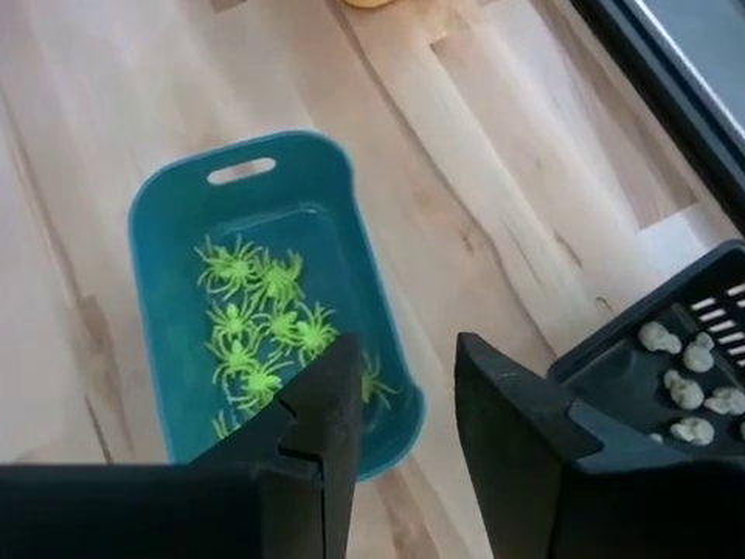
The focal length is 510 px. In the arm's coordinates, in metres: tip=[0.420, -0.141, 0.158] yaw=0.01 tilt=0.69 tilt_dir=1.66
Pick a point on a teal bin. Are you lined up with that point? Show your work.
Teal bin: pixel (169, 295)
Spot straight below the gripper: (410, 401)
Gap right in the picture ~ -0.115 m
Gap up in the picture ~ 0.050 m
Picture right, in the arm's axes = (cos(yaw), sin(yaw)) = (cos(0.01), sin(0.01)) = (1.000, 0.010)
Picture up, in the arm's axes = (-sin(yaw), cos(yaw)) = (-0.010, 1.000)
Move = gap right * picture right + gap up * picture up = -0.115 * (1.000, 0.010) + 0.050 * (-0.010, 1.000) = (-0.116, 0.049) m
Goal = tip + move = (0.420, -0.141) + (-0.116, 0.049) = (0.304, -0.092) m
Distance to move = sqrt((-0.116)**2 + 0.049**2) = 0.126 m
Lined up (within 0.02 m)? 0.126 >= 0.02, so no
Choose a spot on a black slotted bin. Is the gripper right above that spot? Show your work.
Black slotted bin: pixel (720, 365)
Spot straight below the gripper: (410, 401)
Gap right in the picture ~ 0.158 m
Gap up in the picture ~ 0.021 m
Picture right, in the arm's axes = (cos(yaw), sin(yaw)) = (cos(0.01), sin(0.01)) = (1.000, 0.010)
Picture up, in the arm's axes = (-sin(yaw), cos(yaw)) = (-0.010, 1.000)
Move = gap right * picture right + gap up * picture up = 0.158 * (1.000, 0.010) + 0.021 * (-0.010, 1.000) = (0.158, 0.023) m
Goal = tip + move = (0.420, -0.141) + (0.158, 0.023) = (0.578, -0.118) m
Distance to move = sqrt(0.158**2 + 0.023**2) = 0.160 m
Lined up (within 0.02 m)? 0.160 >= 0.02, so no
